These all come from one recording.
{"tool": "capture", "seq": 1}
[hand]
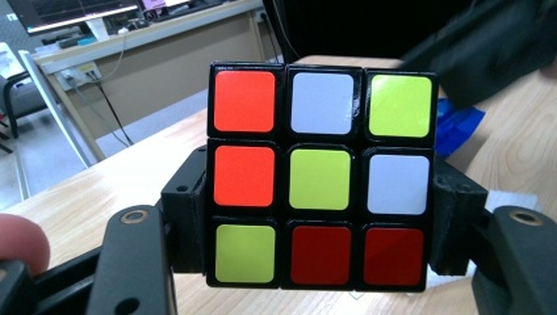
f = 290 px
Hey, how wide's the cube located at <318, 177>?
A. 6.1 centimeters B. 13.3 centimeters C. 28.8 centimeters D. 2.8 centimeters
A.
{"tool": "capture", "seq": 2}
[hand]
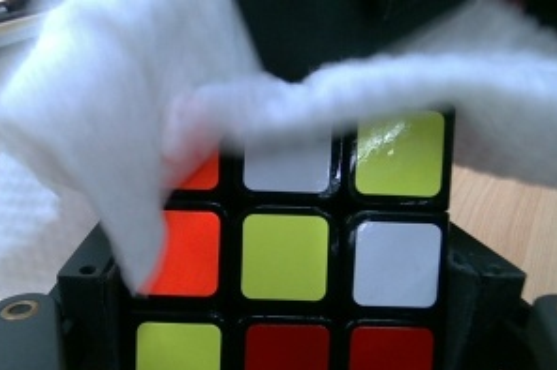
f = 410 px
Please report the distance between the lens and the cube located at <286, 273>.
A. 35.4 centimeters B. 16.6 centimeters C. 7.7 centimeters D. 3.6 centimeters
C.
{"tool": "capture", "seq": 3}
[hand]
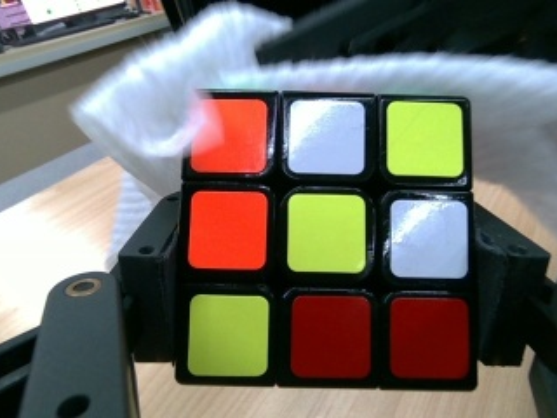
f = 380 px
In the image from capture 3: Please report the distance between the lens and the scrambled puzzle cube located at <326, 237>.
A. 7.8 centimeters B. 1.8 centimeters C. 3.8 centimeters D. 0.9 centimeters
A.
